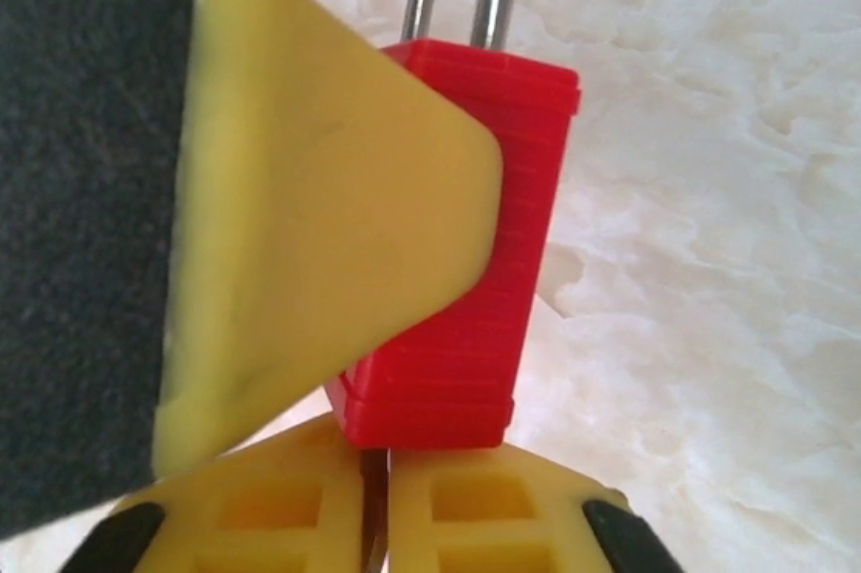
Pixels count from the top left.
Prompt: How far do the arm's fingertips sit from the padlock at pixel (x=435, y=391)? No need to be exact.
Response: 3 cm

